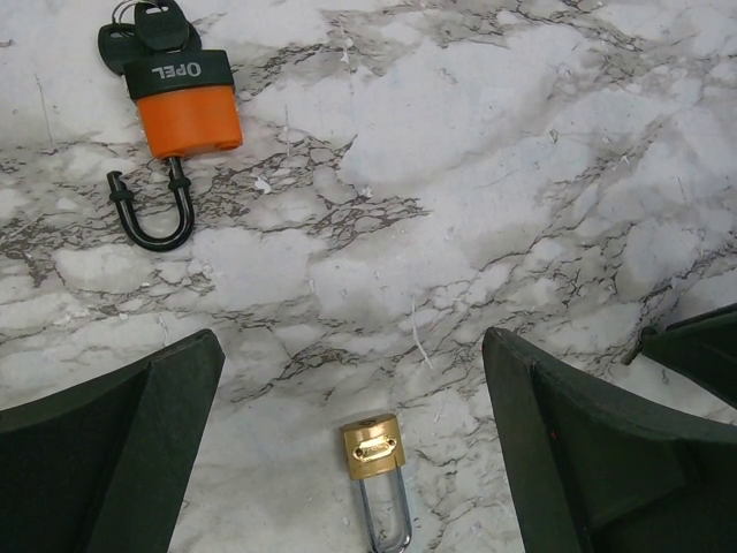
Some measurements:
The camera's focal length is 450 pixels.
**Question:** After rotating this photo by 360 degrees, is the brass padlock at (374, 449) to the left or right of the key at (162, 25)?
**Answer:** right

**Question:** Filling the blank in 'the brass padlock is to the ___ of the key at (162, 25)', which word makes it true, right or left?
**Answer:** right

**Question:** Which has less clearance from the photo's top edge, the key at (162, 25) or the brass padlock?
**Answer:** the key

